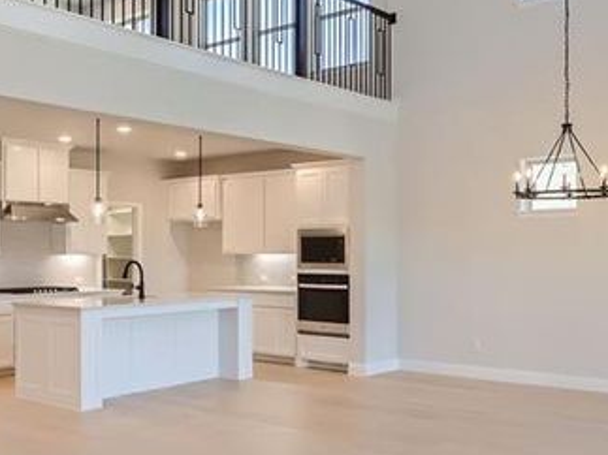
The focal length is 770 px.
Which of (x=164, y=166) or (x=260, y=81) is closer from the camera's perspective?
(x=260, y=81)

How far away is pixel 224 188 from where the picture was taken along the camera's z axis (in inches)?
377

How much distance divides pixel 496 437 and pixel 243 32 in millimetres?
4147

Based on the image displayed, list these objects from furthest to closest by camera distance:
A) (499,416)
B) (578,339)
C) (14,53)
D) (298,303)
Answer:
(298,303) → (578,339) → (499,416) → (14,53)

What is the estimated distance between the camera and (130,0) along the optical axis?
7.75 meters

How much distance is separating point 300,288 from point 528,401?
2.95 meters

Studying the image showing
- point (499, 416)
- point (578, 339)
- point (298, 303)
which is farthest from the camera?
point (298, 303)

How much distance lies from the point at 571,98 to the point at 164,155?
4.88 m

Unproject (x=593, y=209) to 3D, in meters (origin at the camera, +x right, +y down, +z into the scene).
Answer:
(2.67, -0.15, 7.33)

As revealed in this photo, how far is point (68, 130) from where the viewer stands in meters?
7.64

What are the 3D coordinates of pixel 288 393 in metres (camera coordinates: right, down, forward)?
(-0.16, 1.53, 6.99)

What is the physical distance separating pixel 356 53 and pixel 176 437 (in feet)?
16.6

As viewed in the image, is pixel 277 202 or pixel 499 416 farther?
pixel 277 202

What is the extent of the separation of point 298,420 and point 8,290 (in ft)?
14.4

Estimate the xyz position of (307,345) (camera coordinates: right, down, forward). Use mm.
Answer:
(20, 1342, 8694)

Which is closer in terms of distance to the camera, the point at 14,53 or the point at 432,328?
the point at 14,53

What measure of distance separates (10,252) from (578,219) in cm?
612

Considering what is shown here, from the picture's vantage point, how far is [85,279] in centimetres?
941

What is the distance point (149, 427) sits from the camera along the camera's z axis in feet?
18.1

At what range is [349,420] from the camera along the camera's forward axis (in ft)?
19.4

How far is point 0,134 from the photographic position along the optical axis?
786cm

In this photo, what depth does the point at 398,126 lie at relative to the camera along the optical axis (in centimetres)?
875

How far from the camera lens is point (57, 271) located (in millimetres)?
9166
